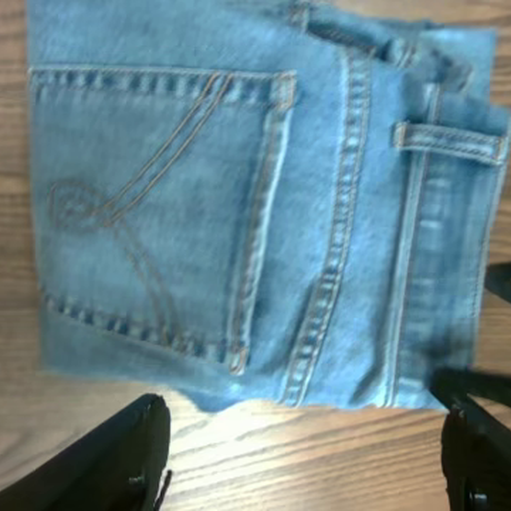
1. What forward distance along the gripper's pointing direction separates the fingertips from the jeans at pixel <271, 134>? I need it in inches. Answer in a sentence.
Moving straight along its axis, the tool tip reaches the level of the jeans at pixel <271, 134> after 5.9 in.
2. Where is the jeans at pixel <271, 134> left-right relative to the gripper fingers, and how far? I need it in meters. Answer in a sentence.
The side-to-side move that centers the gripper on the jeans at pixel <271, 134> is 0.017 m to the left.
